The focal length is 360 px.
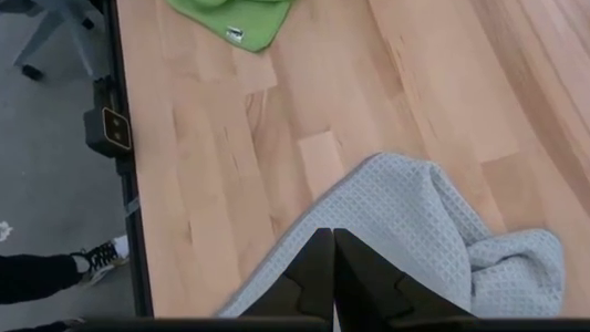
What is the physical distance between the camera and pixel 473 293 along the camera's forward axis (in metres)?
0.307

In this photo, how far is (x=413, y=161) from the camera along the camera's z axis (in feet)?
1.213

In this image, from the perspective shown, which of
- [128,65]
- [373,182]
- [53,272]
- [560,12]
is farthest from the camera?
[53,272]

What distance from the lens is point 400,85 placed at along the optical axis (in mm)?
419

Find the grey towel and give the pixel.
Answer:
(395, 245)

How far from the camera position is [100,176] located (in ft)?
4.712

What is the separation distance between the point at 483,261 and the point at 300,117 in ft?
0.802

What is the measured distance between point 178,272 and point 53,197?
53.03 inches

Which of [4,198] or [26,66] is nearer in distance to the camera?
[4,198]

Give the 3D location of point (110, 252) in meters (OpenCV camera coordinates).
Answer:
(-0.681, 0.321, 1.314)

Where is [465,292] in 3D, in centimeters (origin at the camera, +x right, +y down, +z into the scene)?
(14.8, 11.0, 30.3)

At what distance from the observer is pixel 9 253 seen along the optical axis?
1405 millimetres

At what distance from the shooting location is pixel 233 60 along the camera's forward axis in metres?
0.468

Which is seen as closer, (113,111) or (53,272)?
(113,111)

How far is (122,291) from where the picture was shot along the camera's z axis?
130.5cm

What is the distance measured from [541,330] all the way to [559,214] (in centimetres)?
39.8

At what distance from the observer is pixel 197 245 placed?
15.80 inches

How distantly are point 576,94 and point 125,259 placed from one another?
139.8 cm
